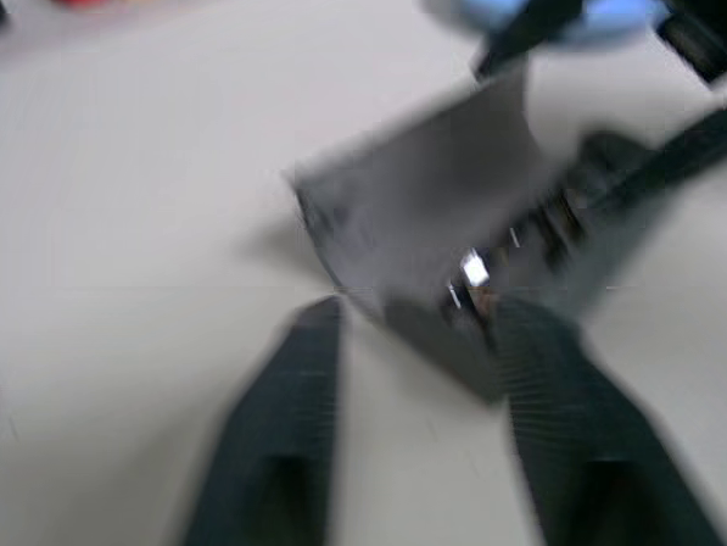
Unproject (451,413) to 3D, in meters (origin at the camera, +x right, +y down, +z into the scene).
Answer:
(0.030, 0.048, 0.162)

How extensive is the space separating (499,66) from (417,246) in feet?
0.269

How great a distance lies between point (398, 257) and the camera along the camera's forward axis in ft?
0.685

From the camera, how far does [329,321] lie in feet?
0.283

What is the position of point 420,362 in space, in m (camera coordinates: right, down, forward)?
(0.022, 0.034, 0.182)

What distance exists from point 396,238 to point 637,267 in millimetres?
108

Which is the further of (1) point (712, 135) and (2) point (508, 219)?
(2) point (508, 219)

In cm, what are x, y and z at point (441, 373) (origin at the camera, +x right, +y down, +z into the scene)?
(2.9, 3.7, 17.8)

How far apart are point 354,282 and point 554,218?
97mm

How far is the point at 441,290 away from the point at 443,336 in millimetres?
34

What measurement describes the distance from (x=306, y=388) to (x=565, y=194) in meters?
0.199

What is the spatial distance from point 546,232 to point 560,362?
153 millimetres

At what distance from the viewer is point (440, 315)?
0.164 meters

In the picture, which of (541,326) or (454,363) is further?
(454,363)

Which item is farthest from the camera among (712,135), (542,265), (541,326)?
(542,265)

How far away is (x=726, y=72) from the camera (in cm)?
16.9

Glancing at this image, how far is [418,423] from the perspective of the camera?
0.524ft

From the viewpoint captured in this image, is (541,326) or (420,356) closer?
(541,326)

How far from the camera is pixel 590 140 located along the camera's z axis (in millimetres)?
250

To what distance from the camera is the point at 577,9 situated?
0.187m

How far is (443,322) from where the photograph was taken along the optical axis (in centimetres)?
16.4

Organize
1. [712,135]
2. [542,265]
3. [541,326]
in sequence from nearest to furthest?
[541,326], [712,135], [542,265]

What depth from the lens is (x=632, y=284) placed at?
20.3cm
